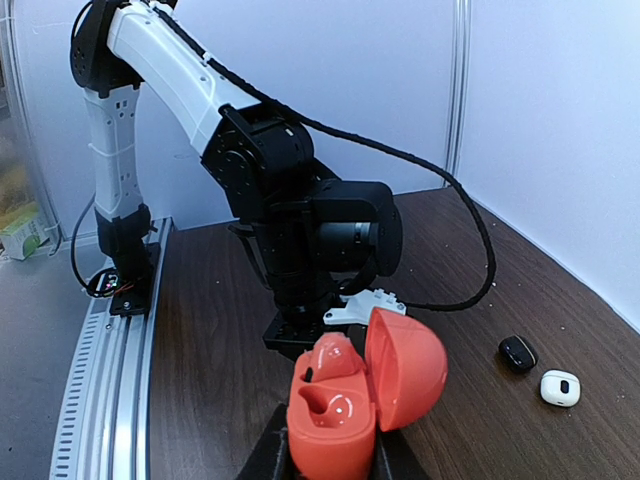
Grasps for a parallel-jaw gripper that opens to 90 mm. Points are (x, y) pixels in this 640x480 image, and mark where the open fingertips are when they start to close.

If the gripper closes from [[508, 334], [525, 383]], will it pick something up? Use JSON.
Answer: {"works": true}

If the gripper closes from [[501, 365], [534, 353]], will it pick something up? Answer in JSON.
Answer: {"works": true}

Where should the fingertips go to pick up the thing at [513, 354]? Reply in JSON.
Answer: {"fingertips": [[491, 363], [540, 351]]}

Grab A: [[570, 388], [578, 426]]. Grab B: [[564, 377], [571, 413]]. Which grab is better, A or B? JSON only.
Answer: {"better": "B", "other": "finger_hits_object"}

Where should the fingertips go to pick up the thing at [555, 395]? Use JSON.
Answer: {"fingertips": [[528, 387], [583, 395]]}

